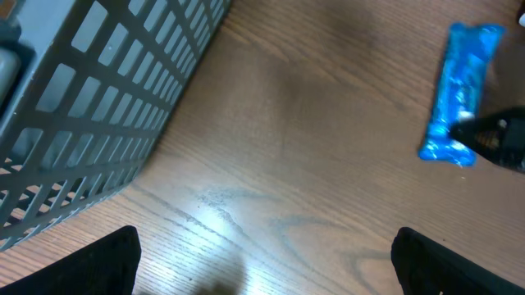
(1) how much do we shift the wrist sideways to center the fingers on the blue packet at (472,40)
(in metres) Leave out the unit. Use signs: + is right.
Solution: 0.288
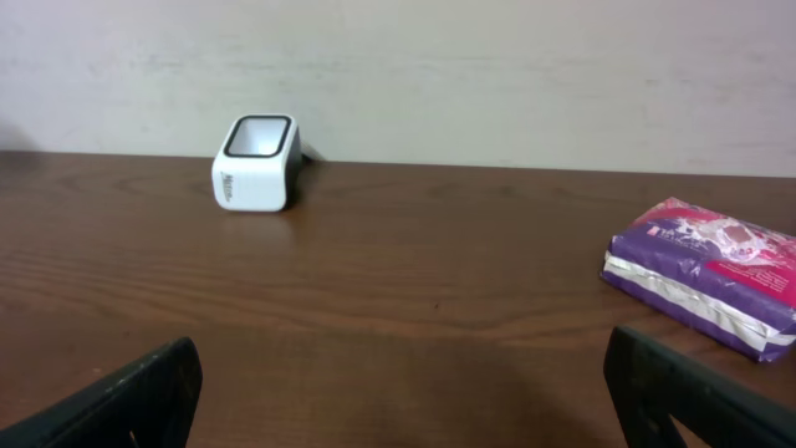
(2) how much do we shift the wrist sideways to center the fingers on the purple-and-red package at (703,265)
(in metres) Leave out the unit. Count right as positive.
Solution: 0.239
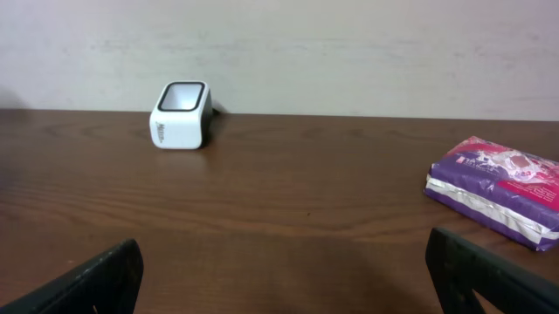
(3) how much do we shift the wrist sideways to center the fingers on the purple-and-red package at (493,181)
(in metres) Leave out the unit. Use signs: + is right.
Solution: 0.241
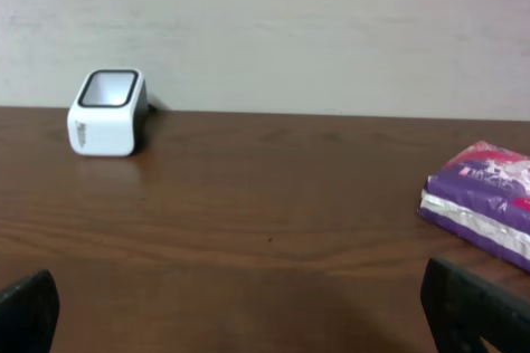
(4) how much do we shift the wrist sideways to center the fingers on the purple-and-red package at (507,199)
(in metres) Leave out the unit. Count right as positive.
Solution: 0.239
